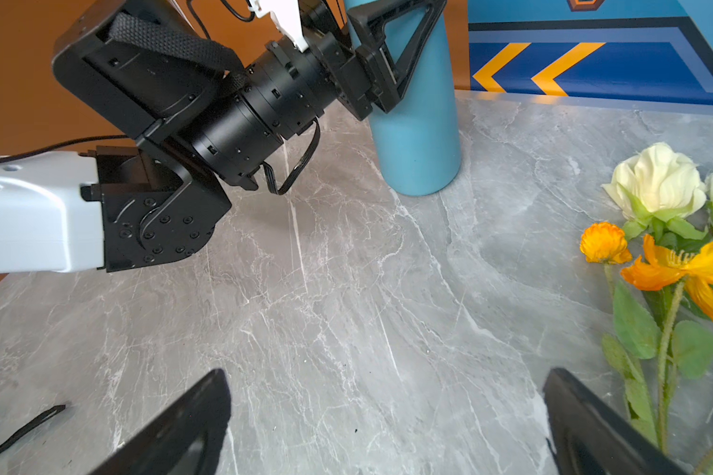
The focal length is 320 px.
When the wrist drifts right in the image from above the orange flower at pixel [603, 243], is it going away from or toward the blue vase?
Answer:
Away from.
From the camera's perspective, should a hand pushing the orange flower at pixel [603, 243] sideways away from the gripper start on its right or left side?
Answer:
Left.
